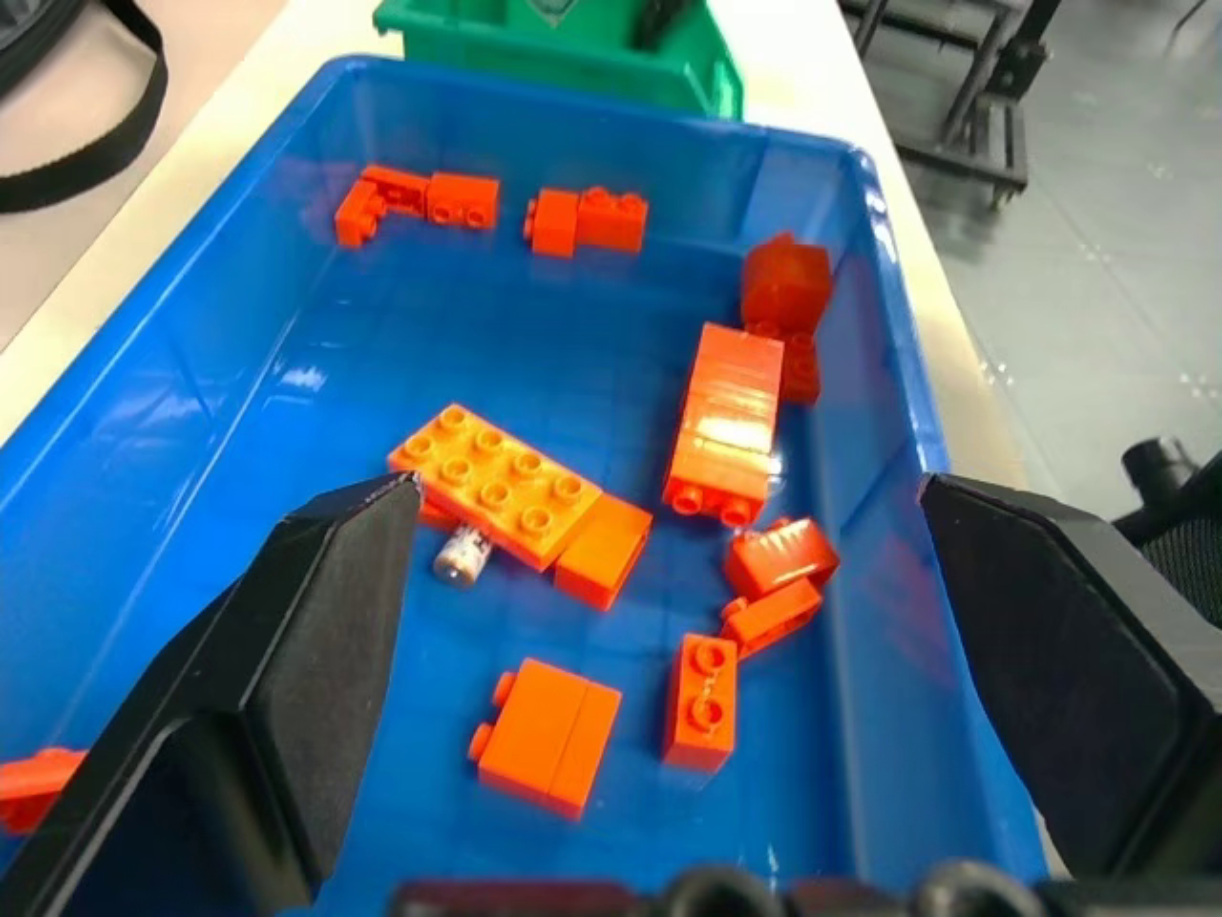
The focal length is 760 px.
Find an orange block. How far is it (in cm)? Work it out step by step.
Position in the image: (701, 679)
Opposite edges: (696, 769), (710, 636)
Span in the image = sqrt((710 - 696)**2 + (769 - 636)**2) = 134 px
Real span ~ 3.4 cm
Depth = focal length * real span / span in the image = 760 * 3.4 / 134 = 19.3 cm
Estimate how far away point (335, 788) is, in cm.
7.2
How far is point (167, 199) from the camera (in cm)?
31.8
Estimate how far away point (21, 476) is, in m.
0.165
